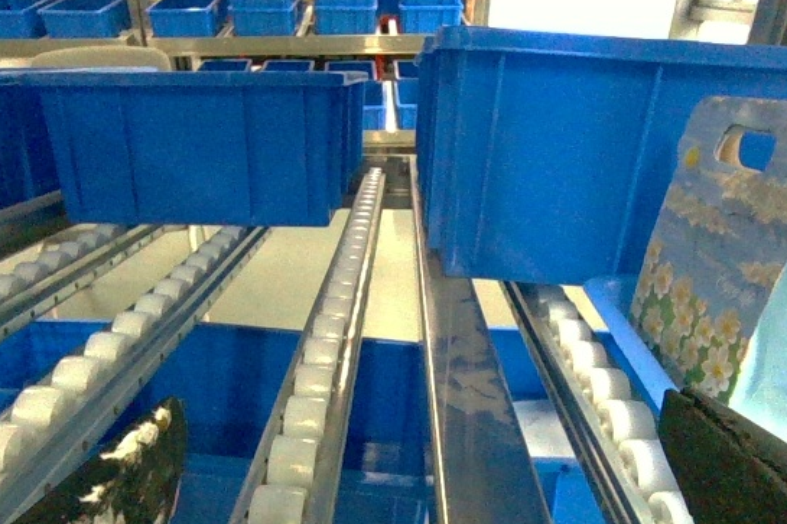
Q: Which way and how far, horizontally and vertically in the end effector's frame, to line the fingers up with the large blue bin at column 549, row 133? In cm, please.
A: 10.6 cm right; 4.4 cm down
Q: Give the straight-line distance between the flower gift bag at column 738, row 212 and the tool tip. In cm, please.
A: 25.2 cm
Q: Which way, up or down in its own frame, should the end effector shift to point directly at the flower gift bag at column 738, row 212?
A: down
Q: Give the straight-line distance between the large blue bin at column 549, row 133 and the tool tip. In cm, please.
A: 33.4 cm
